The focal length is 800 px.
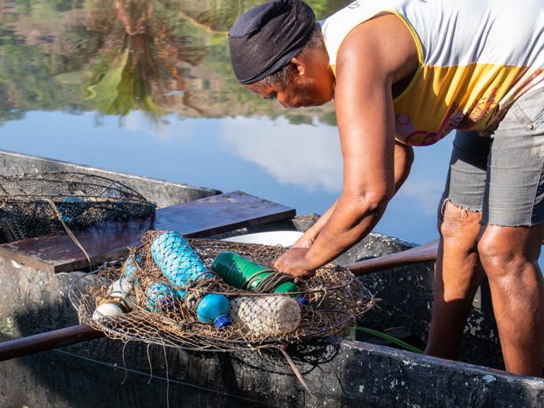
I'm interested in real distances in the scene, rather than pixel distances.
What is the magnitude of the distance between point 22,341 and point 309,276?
1.00 meters

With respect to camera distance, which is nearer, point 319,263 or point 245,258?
point 319,263

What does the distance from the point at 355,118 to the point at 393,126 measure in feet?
0.36

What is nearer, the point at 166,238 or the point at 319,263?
the point at 319,263

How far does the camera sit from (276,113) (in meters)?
8.34

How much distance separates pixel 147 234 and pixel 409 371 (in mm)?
1281

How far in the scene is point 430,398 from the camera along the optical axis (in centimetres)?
256

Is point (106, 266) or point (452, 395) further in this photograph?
point (106, 266)

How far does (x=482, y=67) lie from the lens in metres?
2.24

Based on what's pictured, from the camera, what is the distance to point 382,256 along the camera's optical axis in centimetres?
350

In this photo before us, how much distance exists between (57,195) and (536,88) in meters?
2.41

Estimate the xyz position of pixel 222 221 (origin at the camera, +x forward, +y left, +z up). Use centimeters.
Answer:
(400, 24, -9)

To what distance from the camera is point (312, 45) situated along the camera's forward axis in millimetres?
2187

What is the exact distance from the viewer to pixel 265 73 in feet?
7.20

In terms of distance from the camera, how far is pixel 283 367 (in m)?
2.87

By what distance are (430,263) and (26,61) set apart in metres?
9.62

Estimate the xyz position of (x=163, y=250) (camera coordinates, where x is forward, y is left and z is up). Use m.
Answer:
(3.01, 0.41, -0.18)

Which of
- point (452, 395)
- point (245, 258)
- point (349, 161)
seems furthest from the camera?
point (245, 258)

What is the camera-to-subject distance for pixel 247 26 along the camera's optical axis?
2187 millimetres

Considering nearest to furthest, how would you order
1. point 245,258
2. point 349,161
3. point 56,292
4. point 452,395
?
point 349,161, point 452,395, point 245,258, point 56,292

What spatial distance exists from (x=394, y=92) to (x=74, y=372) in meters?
2.08

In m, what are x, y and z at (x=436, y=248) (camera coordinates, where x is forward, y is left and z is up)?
(3.33, -0.69, -0.19)

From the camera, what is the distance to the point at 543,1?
2301 millimetres
